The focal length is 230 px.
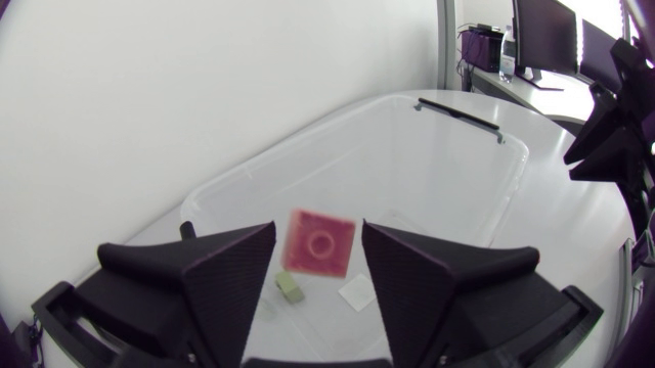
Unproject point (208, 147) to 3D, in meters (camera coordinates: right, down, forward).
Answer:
(-0.239, -0.041, 0.466)

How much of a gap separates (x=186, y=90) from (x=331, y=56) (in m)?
0.410

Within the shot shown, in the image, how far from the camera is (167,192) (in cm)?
42.4

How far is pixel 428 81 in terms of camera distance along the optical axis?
1.157m

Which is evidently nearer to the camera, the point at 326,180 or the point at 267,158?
the point at 267,158

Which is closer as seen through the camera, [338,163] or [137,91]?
[338,163]

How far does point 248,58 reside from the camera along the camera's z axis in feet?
1.488

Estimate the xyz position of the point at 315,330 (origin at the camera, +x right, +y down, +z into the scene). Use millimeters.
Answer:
(-3, 192, 223)

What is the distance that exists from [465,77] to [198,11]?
53.23 inches

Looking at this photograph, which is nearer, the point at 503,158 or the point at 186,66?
the point at 503,158

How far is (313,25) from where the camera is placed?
53.4 cm

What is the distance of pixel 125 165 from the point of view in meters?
0.338

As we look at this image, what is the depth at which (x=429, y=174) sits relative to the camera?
283mm

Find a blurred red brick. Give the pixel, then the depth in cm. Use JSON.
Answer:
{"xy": [322, 243], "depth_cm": 9.4}

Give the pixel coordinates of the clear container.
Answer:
[297, 138]

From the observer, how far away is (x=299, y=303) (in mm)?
256

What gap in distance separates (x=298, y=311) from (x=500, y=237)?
0.312 metres

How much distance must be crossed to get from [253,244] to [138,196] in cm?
46.3

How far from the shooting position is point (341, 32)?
0.606 meters
